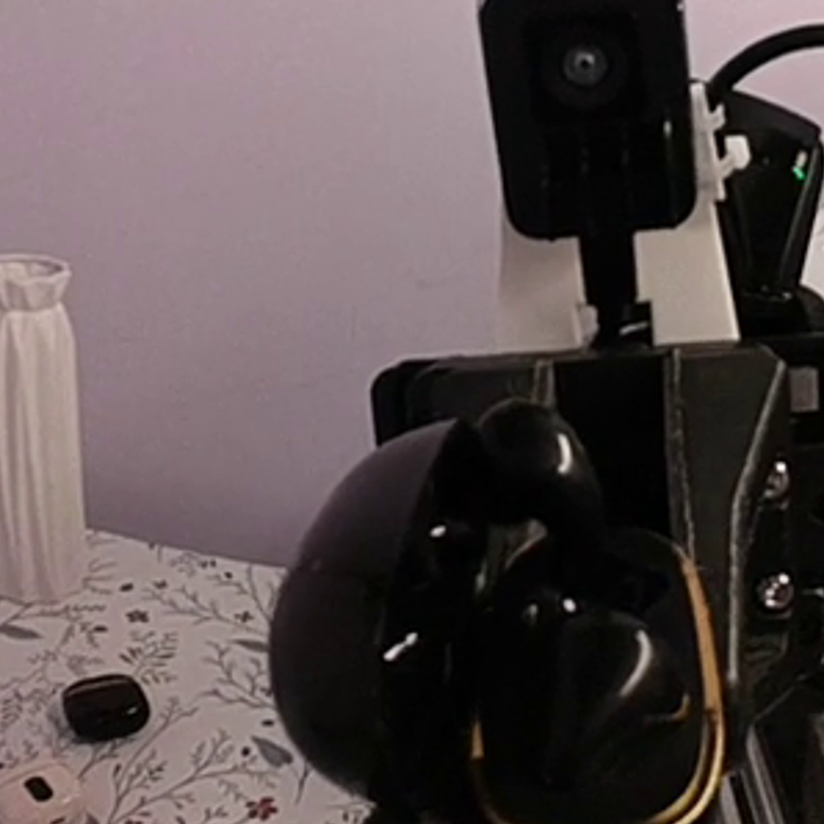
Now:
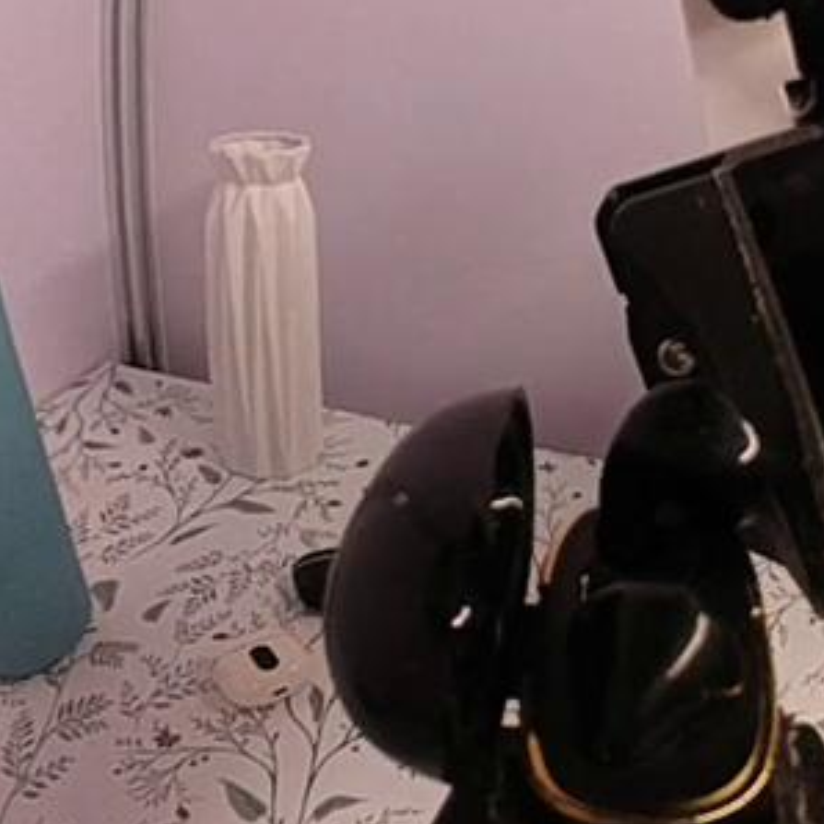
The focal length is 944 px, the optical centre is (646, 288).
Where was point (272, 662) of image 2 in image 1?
[46, 793]
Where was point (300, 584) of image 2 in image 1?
[70, 713]
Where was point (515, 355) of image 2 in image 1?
[273, 477]
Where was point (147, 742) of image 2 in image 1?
out of view
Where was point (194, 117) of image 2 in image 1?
out of view
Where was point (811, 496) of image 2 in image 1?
moved
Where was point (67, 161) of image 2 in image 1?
out of view
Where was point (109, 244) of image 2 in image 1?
out of view
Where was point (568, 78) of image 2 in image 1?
[322, 206]
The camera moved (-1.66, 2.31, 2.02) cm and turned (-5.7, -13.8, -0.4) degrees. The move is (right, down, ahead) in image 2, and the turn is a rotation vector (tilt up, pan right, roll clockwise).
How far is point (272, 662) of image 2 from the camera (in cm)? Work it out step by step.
In image 1: (46, 793)
Lens distortion: too large to triangulate
Estimated depth: about 45.3 cm
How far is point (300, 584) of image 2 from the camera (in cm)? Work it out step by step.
In image 1: (70, 713)
Lens distortion: too large to triangulate
Estimated depth: about 51.6 cm
